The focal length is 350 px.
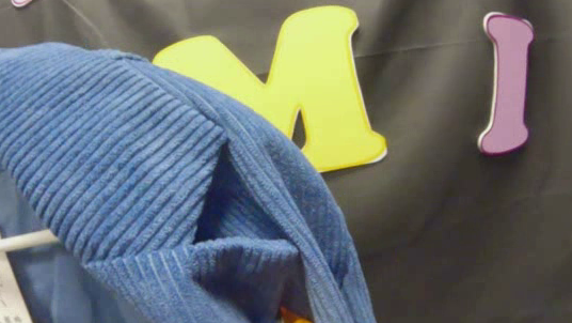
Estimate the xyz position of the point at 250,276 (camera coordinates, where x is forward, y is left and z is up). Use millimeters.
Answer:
(104, 11, -42)

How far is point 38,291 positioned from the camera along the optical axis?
142 mm

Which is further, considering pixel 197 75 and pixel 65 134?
pixel 197 75

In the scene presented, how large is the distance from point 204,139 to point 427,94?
51.6 centimetres

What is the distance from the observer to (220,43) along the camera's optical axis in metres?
0.516

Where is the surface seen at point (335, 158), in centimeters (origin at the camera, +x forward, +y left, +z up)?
(54.7, -8.0, 0.5)

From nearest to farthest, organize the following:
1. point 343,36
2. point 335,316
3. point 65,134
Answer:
point 65,134 < point 335,316 < point 343,36

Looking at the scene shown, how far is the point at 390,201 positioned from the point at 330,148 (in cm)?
15.1

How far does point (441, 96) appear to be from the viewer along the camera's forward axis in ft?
1.747

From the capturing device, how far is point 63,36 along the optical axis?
519 mm

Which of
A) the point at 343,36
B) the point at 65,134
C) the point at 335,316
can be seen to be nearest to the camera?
the point at 65,134

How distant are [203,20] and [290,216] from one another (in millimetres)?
512

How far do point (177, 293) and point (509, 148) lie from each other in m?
0.658

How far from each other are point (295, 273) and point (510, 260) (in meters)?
0.743

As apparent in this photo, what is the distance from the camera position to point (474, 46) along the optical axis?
1.679 ft

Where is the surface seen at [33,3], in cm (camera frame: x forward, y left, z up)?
(50.2, 51.8, 39.3)

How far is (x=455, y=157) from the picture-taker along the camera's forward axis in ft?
1.823

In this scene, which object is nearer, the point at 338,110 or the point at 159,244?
the point at 159,244

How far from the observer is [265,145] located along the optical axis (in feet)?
0.391

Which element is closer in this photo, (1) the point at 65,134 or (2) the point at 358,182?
(1) the point at 65,134

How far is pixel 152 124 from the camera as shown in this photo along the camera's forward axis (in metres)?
0.102

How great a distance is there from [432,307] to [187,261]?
0.752m

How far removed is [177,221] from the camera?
9.7cm
